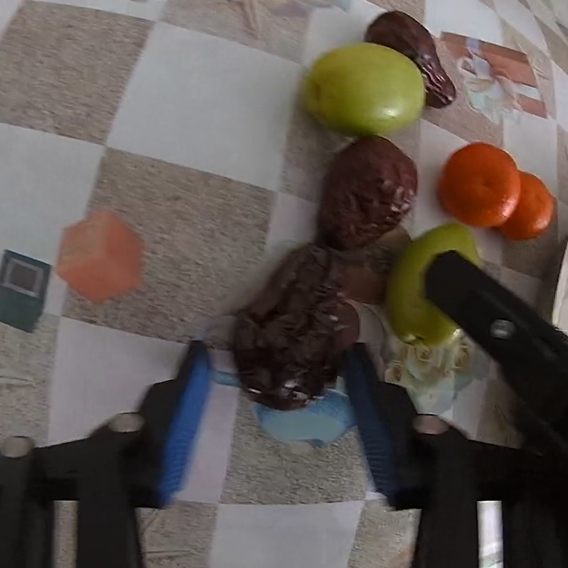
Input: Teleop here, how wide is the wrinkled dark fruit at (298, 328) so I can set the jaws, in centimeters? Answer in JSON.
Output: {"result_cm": 4.9}
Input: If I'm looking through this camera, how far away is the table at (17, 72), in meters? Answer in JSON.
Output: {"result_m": 0.115}
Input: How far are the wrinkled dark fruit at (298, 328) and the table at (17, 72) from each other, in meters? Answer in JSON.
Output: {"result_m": 0.145}
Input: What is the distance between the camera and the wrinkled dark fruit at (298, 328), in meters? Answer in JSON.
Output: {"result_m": 0.120}
